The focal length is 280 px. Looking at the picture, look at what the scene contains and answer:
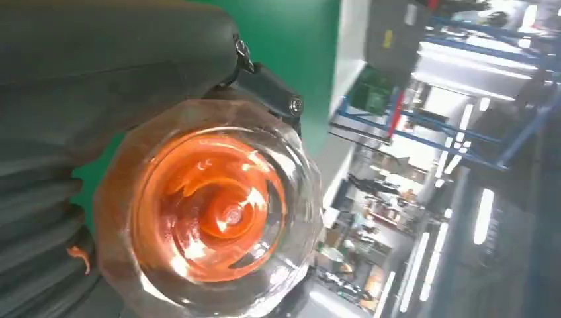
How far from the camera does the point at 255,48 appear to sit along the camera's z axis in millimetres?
484
